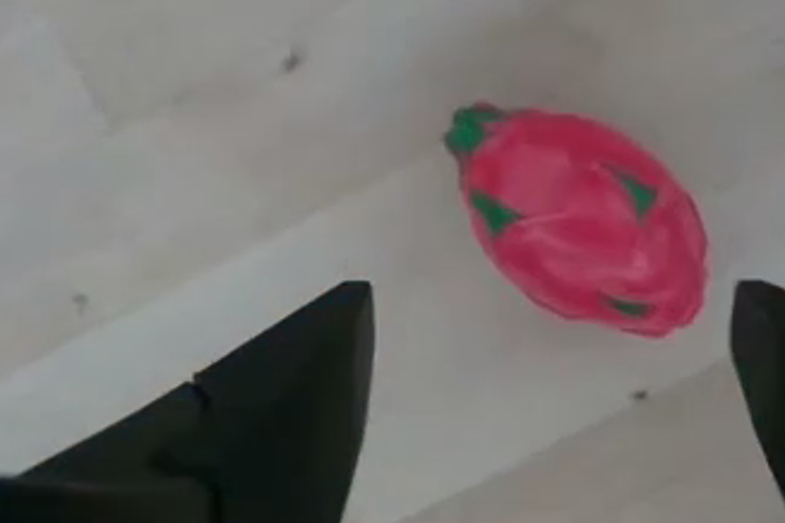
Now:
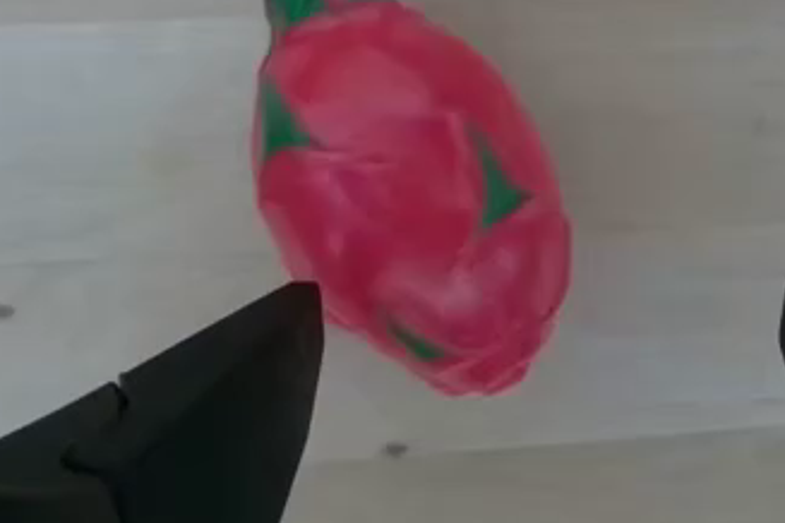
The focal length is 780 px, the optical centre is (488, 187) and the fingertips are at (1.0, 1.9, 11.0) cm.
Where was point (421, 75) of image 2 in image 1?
[562, 147]
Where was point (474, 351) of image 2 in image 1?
[664, 296]
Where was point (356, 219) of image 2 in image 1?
[566, 249]
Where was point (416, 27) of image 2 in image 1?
[543, 119]
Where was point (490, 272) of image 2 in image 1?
[655, 246]
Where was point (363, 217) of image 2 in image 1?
[569, 246]
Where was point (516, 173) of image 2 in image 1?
[642, 178]
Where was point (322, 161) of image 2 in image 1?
[531, 223]
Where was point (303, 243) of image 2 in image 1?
[533, 276]
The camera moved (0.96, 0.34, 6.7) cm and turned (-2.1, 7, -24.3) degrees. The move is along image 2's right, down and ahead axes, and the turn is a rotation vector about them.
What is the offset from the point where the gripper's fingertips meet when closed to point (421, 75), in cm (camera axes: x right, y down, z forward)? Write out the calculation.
Same point in image 1: (562, 147)
Lens distortion: small
With the camera's turn undone = (562, 147) rotated by (2.1, -7, 24.3) degrees = (485, 133)
Shift in x = 485 - 421 = 64 px
Pixels from centre = 485 - 488 = -3 px
Depth = (focal length * move right - pixels from centre * move ahead) / shift = (780 * 0.96 - (-3) * 6.7) / 64 = (748.8 - (-20.1)) / 64 = 768.9 / 64 = 12.0 cm
Right of the camera = (x - centre x) * depth / focal length = (421 - 488) * 12.0 / 780 = -1.0 cm
Down from the camera = (y - centre y) * depth / focal length = (75 - 187) * 12.0 / 780 = -1.7 cm
Offset = (right, down, depth) - fingertips = (-1.0, -1.7, 12.0) - (1.0, 1.9, 11.0) = (-2.0, -3.6, 1.0) cm
If I closed now, would that point be between the fingertips? no
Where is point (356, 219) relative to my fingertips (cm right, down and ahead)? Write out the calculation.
Same point in image 1: (566, 249)
Lens distortion: small
With the camera's turn undone = (566, 249) rotated by (2.1, -7, 24.3) degrees = (447, 228)
Shift in x = 447 - 356 = 91 px
Pixels from centre = 447 - 488 = -41 px
Depth = (focal length * move right - pixels from centre * move ahead) / shift = (780 * 0.96 - (-41) * 6.7) / 91 = (748.8 - (-274.7)) / 91 = 1023.5 / 91 = 11.2 cm
Right of the camera = (x - centre x) * depth / focal length = (356 - 488) * 11.2 / 780 = -1.9 cm
Down from the camera = (y - centre y) * depth / focal length = (219 - 187) * 11.2 / 780 = 0.5 cm
Offset = (right, down, depth) - fingertips = (-1.9, 0.5, 11.2) - (1.0, 1.9, 11.0) = (-2.9, -1.4, 0.2) cm
If I closed now, would that point be between the fingertips? maybe
